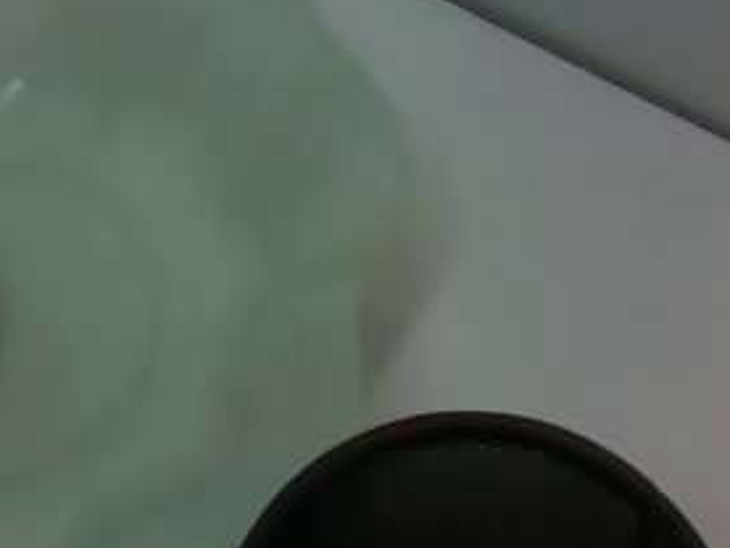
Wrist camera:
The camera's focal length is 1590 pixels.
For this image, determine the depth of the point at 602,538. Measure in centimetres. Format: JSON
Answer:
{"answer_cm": 29.0}
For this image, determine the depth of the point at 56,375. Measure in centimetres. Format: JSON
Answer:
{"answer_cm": 39.1}
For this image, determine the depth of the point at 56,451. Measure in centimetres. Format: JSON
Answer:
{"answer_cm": 38.2}
